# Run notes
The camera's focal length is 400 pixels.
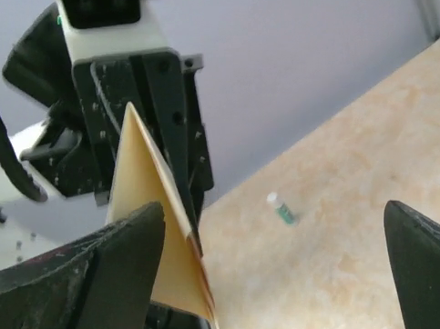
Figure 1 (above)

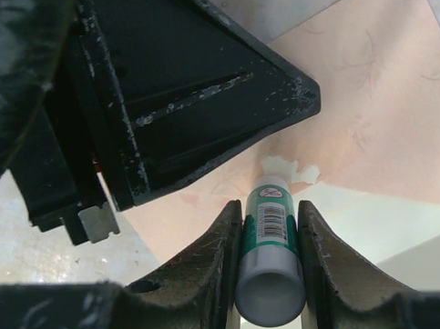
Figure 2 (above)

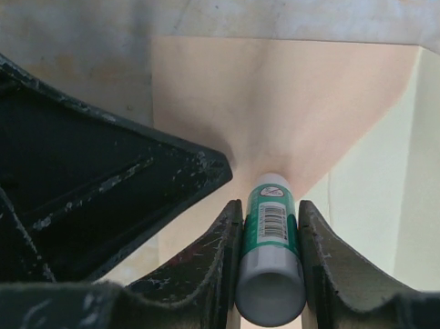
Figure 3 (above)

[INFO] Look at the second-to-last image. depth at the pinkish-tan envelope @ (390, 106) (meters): 0.155
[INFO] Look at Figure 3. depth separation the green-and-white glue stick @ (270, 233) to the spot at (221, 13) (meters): 0.040
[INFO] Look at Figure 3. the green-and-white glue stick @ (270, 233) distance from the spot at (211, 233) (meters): 0.021
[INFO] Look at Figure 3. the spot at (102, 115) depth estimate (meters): 0.133
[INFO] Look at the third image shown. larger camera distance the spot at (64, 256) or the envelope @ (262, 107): envelope @ (262, 107)
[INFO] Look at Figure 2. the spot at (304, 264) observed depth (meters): 0.109
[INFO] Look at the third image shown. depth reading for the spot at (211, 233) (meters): 0.109
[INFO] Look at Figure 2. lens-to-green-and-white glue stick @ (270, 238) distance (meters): 0.117
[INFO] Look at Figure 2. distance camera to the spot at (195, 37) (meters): 0.121
